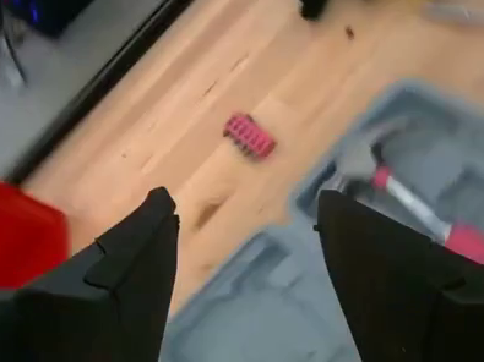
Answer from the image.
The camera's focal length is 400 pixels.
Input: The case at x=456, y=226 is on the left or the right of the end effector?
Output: Should be right.
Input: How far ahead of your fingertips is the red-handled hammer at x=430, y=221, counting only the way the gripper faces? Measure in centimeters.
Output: Roughly 9.8 centimeters ahead of the tips.
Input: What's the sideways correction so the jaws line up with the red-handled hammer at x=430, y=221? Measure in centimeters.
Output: My estimate is 11.2 centimeters to the right.
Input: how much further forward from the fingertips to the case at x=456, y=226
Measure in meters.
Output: About 0.091 meters.
